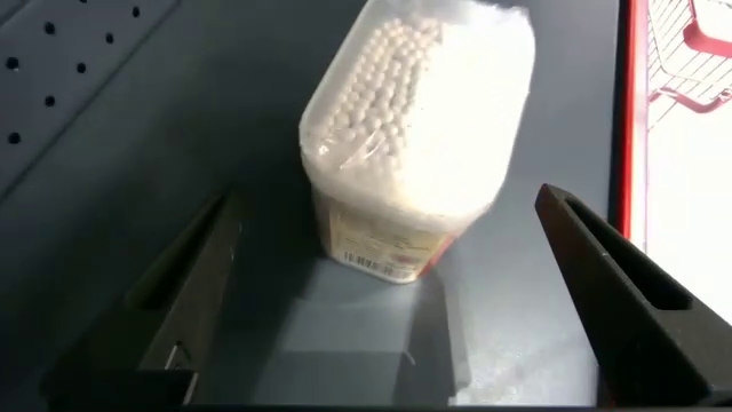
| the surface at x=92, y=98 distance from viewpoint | 0.223 m |
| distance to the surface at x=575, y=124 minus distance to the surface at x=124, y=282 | 0.035 m |
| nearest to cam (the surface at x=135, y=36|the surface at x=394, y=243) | the surface at x=394, y=243 |
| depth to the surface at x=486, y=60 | 0.111 m |
